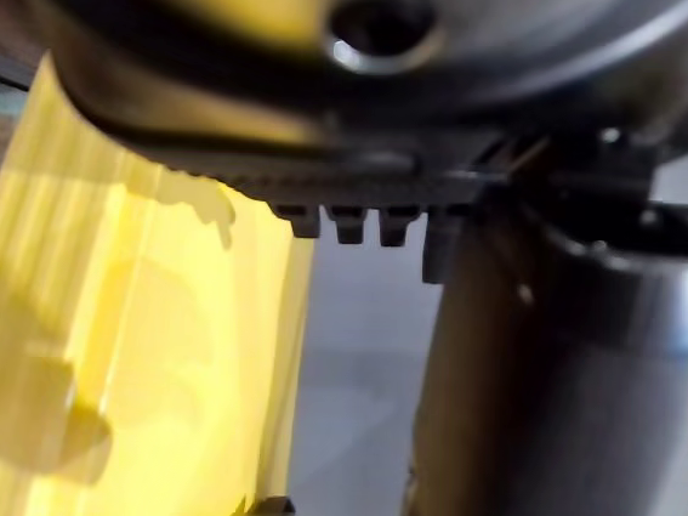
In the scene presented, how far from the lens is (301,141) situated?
0.050 meters

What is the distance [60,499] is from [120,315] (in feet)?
0.206

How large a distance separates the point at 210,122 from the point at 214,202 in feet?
0.625

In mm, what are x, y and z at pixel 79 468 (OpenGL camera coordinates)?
(-92, -73, -127)

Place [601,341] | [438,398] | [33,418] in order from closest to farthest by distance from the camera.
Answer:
[601,341]
[438,398]
[33,418]

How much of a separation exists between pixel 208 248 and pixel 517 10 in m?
0.211

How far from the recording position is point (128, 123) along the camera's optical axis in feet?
0.172

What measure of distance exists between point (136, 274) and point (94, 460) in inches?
2.75

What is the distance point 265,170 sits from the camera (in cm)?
5.8

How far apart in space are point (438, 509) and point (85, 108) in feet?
0.277

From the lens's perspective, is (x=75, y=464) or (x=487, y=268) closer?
(x=487, y=268)

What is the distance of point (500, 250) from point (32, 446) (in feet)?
0.494

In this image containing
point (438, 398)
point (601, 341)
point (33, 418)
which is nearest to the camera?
point (601, 341)

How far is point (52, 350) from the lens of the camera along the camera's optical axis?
12.4 centimetres

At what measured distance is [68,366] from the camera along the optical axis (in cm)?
12.3

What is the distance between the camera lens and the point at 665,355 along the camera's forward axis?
3.8cm

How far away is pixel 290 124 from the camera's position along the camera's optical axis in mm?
48

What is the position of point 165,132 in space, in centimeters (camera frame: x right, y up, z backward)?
(-2.4, 1.7, -5.2)

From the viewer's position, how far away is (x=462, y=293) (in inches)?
2.32

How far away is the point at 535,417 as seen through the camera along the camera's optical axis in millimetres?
45

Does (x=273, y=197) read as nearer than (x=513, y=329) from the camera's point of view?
No

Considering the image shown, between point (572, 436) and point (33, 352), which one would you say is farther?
point (33, 352)

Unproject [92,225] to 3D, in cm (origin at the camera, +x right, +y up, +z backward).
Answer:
(-8.6, 1.1, -13.3)
